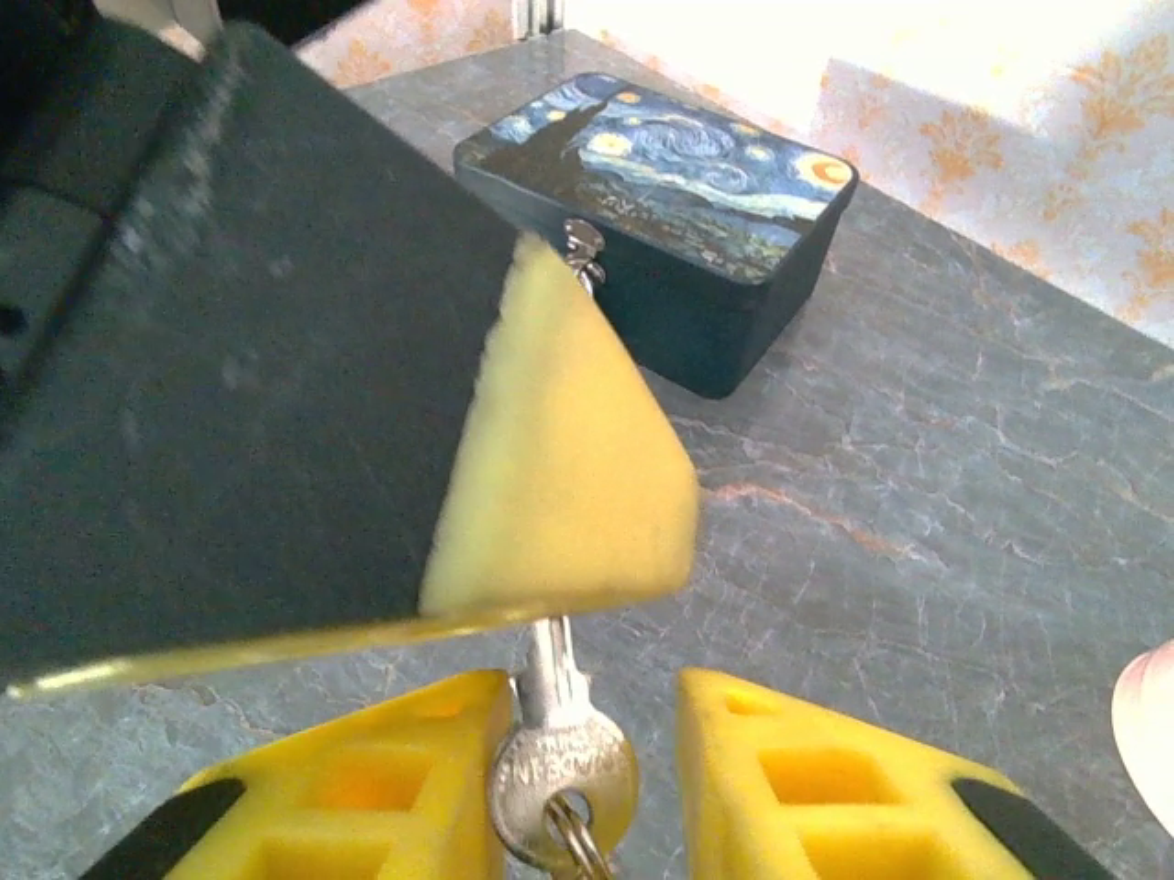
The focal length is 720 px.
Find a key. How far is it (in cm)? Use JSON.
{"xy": [569, 750], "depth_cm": 7.6}
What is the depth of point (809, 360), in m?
0.379
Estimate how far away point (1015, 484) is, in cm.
33.3
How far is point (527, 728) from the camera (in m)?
0.077
